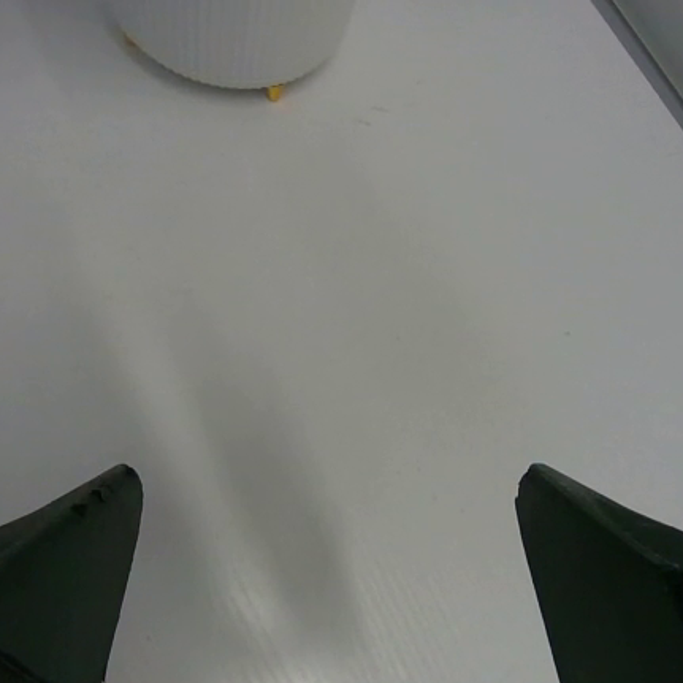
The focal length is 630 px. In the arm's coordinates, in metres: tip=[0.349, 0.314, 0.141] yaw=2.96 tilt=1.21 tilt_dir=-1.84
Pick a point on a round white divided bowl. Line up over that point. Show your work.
Round white divided bowl: pixel (225, 43)
Where the gripper would land: (261, 548)
Error right in the image ≈ -0.032 m
Error up in the image ≈ 0.243 m
Image right, in the arm's axes = (cos(yaw), sin(yaw)) = (cos(2.96), sin(2.96)) = (-0.984, 0.181)
Image up, in the arm's axes = (-sin(yaw), cos(yaw)) = (-0.181, -0.984)
Move = error right · image right + error up · image up = -0.032 · (-0.984, 0.181) + 0.243 · (-0.181, -0.984) = (-0.012, -0.245) m
Target = tip + move = (0.349, 0.314) + (-0.012, -0.245) = (0.337, 0.069) m
Length of the move = √((-0.012)² + (-0.245)²) = 0.245 m
Lined up before the move (within 0.02 m)? 0.245 ≥ 0.02, so no
